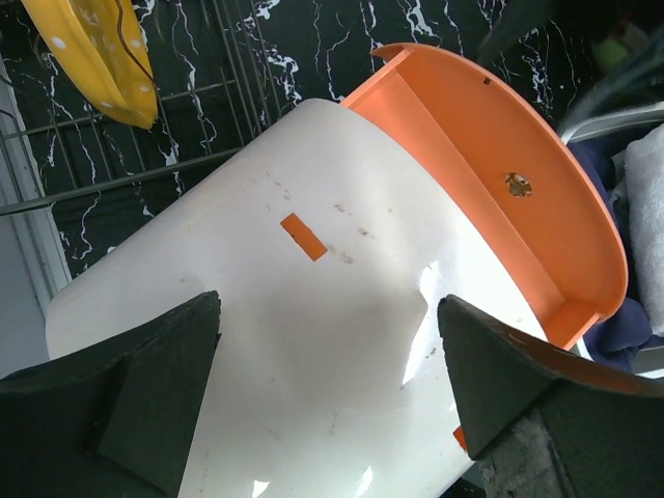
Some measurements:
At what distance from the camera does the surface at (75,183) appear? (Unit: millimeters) about 347 mm
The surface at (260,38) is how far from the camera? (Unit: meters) about 0.393 m
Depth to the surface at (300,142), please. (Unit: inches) about 7.1 in
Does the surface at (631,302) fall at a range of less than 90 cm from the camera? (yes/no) yes
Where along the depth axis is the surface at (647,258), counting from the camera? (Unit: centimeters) about 39.3 cm
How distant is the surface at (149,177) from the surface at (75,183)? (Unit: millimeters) about 60 mm
